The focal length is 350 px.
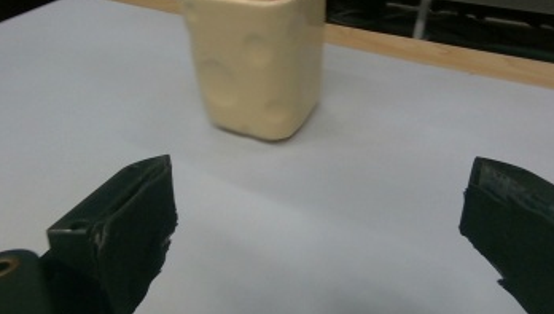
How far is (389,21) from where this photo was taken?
71.02 inches

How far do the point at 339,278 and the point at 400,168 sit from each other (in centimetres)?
9.9

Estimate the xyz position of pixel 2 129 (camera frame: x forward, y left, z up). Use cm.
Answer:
(30.7, 24.2, 2.4)

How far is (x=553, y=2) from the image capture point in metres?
1.282

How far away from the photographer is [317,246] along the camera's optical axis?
8.16 inches

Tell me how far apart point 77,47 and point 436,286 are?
1.488ft

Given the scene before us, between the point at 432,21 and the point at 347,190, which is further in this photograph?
the point at 432,21

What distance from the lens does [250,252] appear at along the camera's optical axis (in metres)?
0.207

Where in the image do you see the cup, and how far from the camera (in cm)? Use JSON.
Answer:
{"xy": [255, 50], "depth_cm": 21.7}

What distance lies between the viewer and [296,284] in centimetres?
19.1

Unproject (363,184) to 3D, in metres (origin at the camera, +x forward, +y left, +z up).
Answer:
(0.240, -0.061, -0.019)

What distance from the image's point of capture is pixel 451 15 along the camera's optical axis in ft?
6.127

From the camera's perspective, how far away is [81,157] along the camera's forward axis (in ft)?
0.904

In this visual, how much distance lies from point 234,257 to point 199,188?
0.203ft

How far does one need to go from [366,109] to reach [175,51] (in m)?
0.231

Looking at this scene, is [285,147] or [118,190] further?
[285,147]

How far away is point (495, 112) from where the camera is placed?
0.290 metres

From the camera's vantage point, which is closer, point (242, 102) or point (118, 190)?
point (118, 190)
